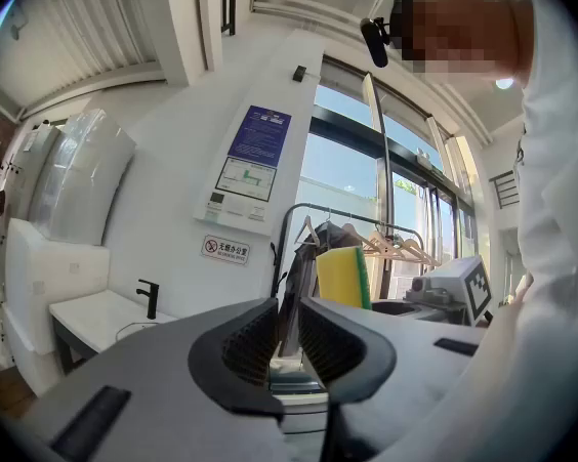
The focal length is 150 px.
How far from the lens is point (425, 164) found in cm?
157.4

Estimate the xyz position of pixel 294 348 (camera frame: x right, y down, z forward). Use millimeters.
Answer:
(31, 631, 721)

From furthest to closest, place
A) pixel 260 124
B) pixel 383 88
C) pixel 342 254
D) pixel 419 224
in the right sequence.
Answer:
pixel 383 88 > pixel 419 224 > pixel 260 124 > pixel 342 254

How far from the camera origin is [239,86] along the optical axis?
3.012 ft

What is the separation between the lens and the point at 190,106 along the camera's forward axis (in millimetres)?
823

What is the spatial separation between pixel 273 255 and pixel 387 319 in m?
0.75

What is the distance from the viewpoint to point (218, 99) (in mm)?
872

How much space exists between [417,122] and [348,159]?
8.338ft

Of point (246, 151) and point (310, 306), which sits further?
point (246, 151)

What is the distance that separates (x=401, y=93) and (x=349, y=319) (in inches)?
158.49

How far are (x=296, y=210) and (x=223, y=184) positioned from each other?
434mm

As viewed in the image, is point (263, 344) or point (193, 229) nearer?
point (263, 344)

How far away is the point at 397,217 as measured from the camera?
4.798ft

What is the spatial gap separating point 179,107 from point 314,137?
1256 millimetres

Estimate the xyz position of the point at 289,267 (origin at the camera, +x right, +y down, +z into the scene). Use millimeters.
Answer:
(3, 202, 832)

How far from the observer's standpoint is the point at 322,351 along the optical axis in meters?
0.08

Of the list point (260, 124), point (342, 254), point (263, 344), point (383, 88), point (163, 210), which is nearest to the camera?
point (263, 344)

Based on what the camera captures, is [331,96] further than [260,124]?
Yes

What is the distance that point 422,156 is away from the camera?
61.83 inches

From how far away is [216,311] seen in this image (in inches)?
3.16

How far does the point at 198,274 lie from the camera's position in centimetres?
74.0

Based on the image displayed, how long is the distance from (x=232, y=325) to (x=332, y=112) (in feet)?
6.24

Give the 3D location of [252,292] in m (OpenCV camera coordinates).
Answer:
(-0.189, 0.325, 0.775)
